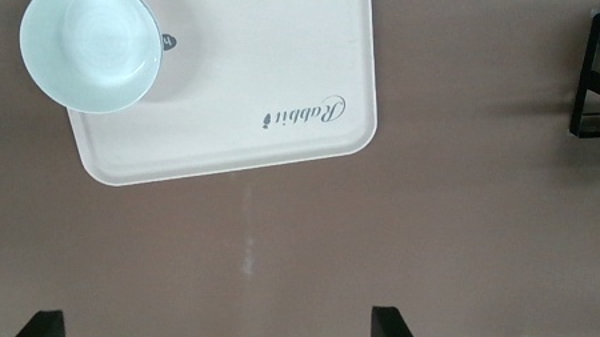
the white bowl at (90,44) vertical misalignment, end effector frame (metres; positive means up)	0.107
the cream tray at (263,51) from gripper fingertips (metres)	0.367
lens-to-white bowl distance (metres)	0.479
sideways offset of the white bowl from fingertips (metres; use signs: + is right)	-0.142
